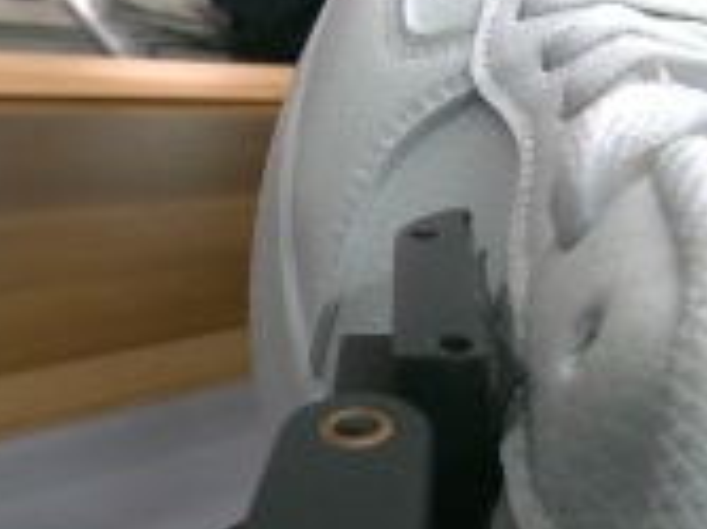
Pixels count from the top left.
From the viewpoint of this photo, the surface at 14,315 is 0.361 m away.
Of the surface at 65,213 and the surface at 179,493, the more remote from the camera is the surface at 65,213.
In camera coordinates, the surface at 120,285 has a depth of 0.397 m.
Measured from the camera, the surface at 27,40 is 2.008 m away.
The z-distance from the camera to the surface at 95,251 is 0.409 m.
